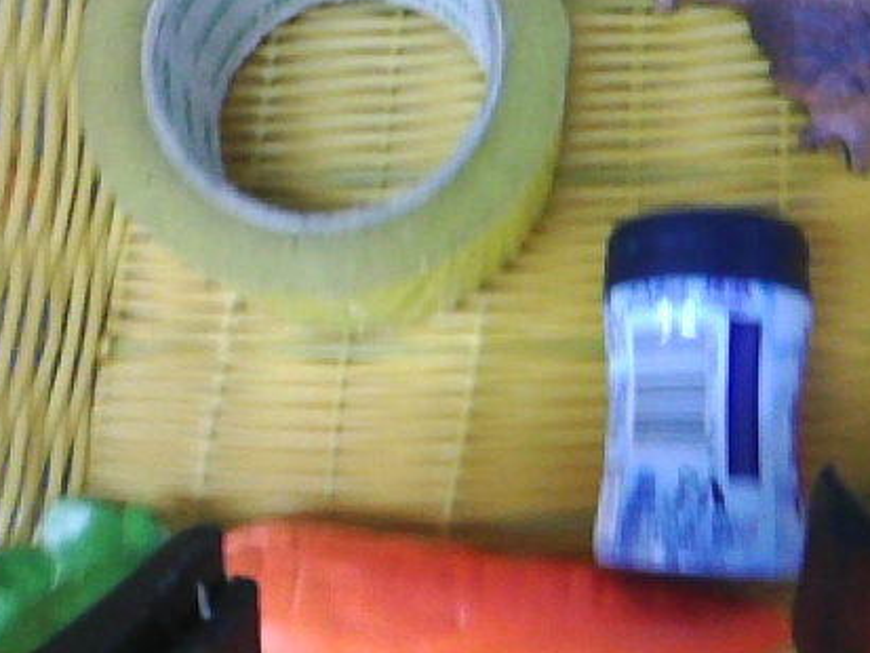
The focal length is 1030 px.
Up or down relative to the camera picture to get the arm pointing at the orange carrot at column 489, row 620? Answer in a sentence. Answer: Going by the hand-eye camera, the hand must shift toward the orange carrot at column 489, row 620 down.
How far is it, along the gripper's heading, from the fingertips to the small dark-lidded jar at column 702, row 399 (cm)? Answer in a sentence. Answer: Projected onto the approach axis, the distance from the fingertips to the small dark-lidded jar at column 702, row 399 comes to 10.6 cm.
Along the gripper's forward direction, how far do the fingertips have left to the orange carrot at column 489, row 620 (cm)? Answer in a sentence. Answer: The approach depth from the fingertips to the orange carrot at column 489, row 620 is about 9.1 cm.
What's the sideways correction so the jaws line up with the small dark-lidded jar at column 702, row 399 (cm)? Answer in a sentence. Answer: Seen from the wrist camera, the small dark-lidded jar at column 702, row 399 is offset from the fingertips by 4.0 cm right.
